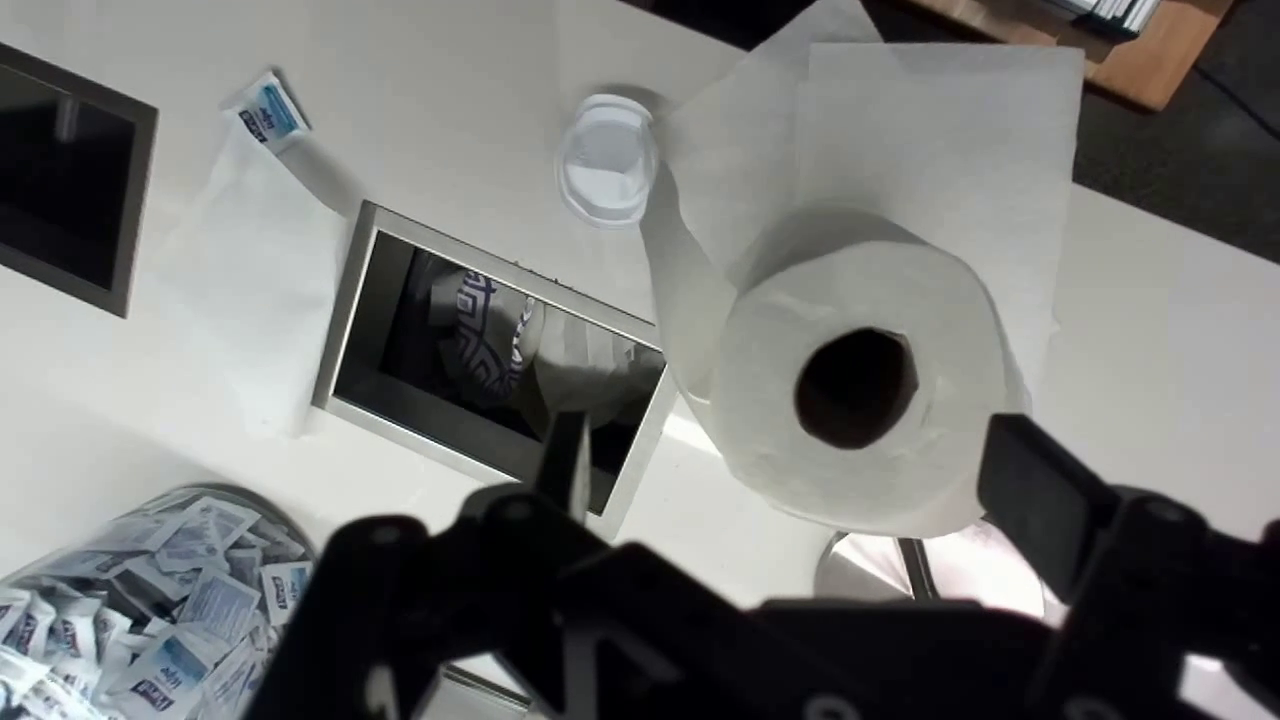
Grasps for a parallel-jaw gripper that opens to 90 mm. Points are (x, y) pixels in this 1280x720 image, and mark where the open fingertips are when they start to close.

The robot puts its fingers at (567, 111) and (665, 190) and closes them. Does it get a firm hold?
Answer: Yes

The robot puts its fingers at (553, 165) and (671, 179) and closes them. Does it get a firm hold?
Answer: Yes

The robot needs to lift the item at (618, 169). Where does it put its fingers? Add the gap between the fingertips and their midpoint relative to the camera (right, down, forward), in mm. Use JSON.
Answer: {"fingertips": [[552, 158], [673, 170]], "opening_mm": 90, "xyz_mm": [-23, -144, 531]}

